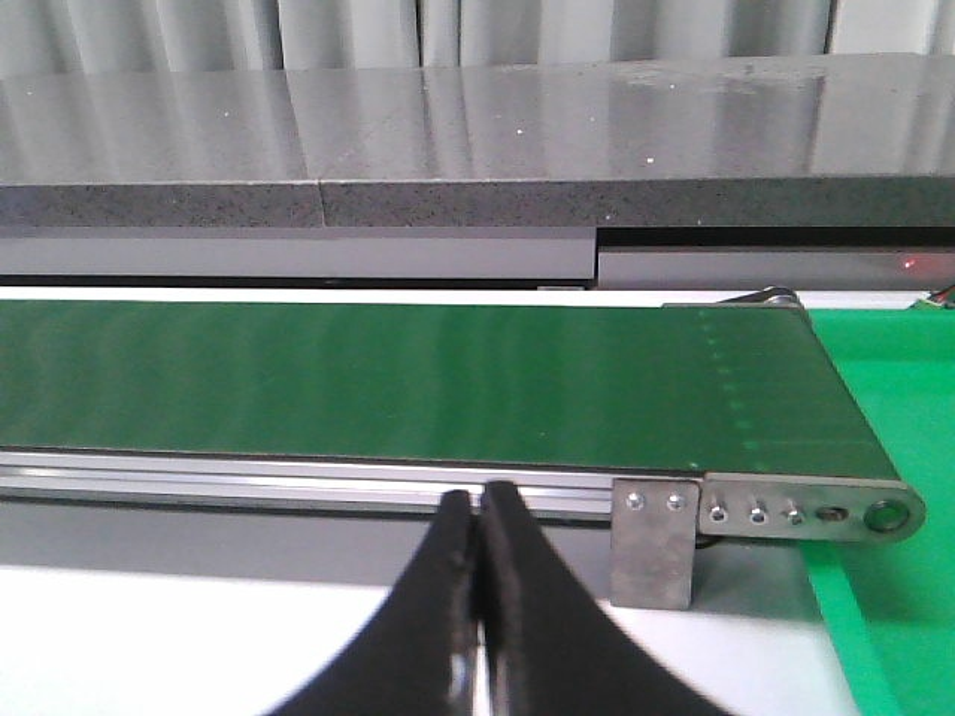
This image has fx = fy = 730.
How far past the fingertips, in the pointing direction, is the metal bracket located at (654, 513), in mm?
About 143 mm along the axis.
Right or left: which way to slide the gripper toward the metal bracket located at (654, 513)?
Right, judging by the image.
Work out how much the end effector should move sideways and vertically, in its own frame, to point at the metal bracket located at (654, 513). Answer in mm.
Go 68 mm to the right and 91 mm down.
